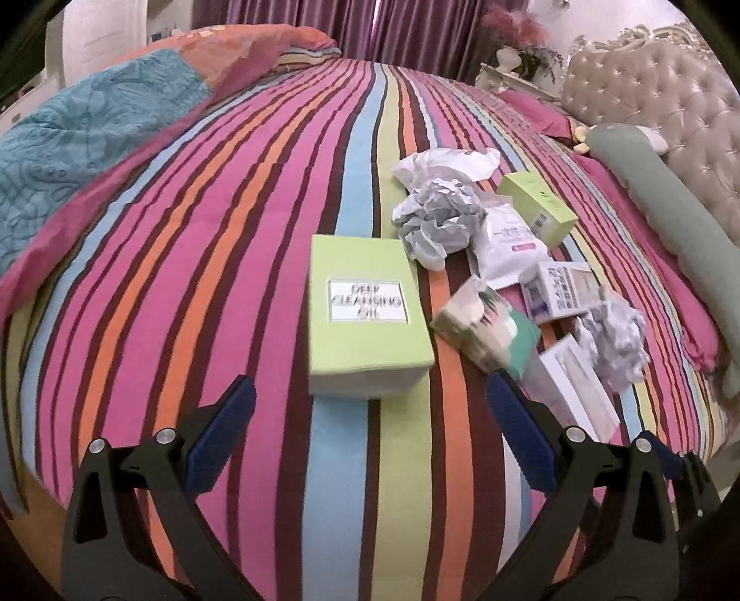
farther one between the green box near (365, 319) and pixel (200, 225) ... pixel (200, 225)
farther one between pixel (491, 530) and pixel (464, 81) ... pixel (464, 81)
farther one between pixel (385, 380) and pixel (252, 371) ... pixel (252, 371)
